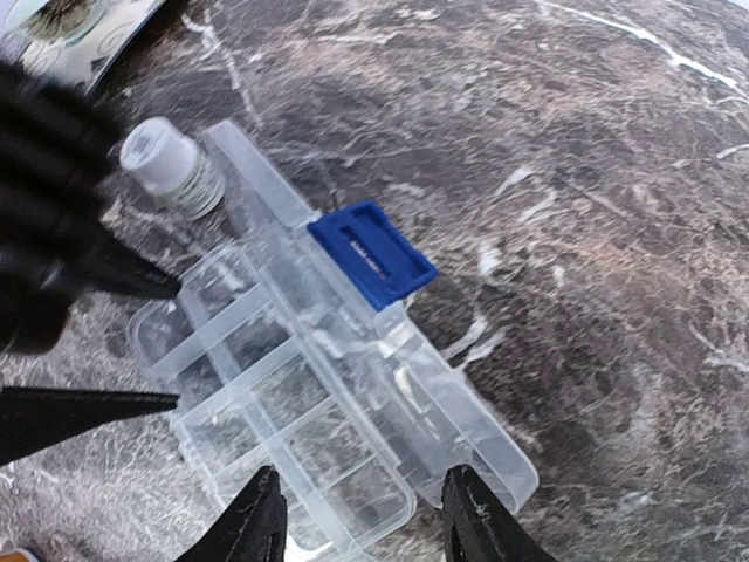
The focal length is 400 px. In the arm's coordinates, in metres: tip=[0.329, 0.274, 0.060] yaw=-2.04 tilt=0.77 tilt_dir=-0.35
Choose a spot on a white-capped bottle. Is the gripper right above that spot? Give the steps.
White-capped bottle: pixel (165, 160)
Going straight down, the gripper lands at: (381, 462)
Gap right in the picture ≈ -0.080 m
Gap up in the picture ≈ 0.112 m
Picture right, in the arm's axes = (cos(yaw), sin(yaw)) = (cos(-2.04), sin(-2.04)) = (-0.452, -0.892)
Picture up, in the arm's axes = (-sin(yaw), cos(yaw)) = (0.892, -0.452)
Move = gap right × picture right + gap up × picture up = -0.080 × (-0.452, -0.892) + 0.112 × (0.892, -0.452) = (0.136, 0.021) m
New position = tip + move = (0.329, 0.274) + (0.136, 0.021) = (0.465, 0.295) m
Distance to move = √(0.136² + 0.021²) = 0.138 m
Lined up (within 0.02 m)? 0.138 ≥ 0.02, so no
